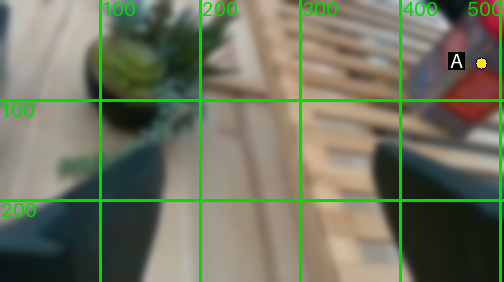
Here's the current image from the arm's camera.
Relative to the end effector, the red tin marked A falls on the right.
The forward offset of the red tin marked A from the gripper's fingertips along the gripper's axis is 14 cm.
